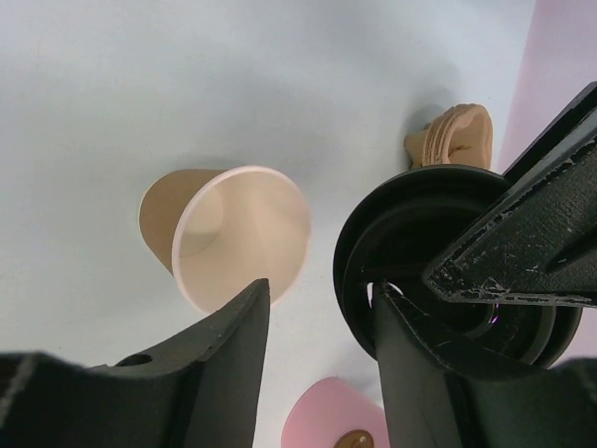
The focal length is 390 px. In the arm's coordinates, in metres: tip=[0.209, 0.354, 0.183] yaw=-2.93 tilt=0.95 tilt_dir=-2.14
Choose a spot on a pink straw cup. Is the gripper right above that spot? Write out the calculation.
Pink straw cup: pixel (334, 432)
Spot straight below the gripper: (319, 284)
Error right in the picture: about 0.128 m
Error up in the picture: about -0.225 m
Picture right, in the arm's axes = (cos(yaw), sin(yaw)) = (cos(-2.93), sin(-2.93)) = (-0.978, -0.210)
Picture up, in the arm's axes = (-sin(yaw), cos(yaw)) = (0.210, -0.978)
Move = error right * picture right + error up * picture up = 0.128 * (-0.978, -0.210) + (-0.225) * (0.210, -0.978) = (-0.172, 0.193) m
New position = tip + move = (0.209, 0.354) + (-0.172, 0.193) = (0.037, 0.547) m
Distance to move = sqrt((-0.172)^2 + 0.193^2) = 0.259 m
Lined up (within 0.02 m)? 0.259 >= 0.02, so no
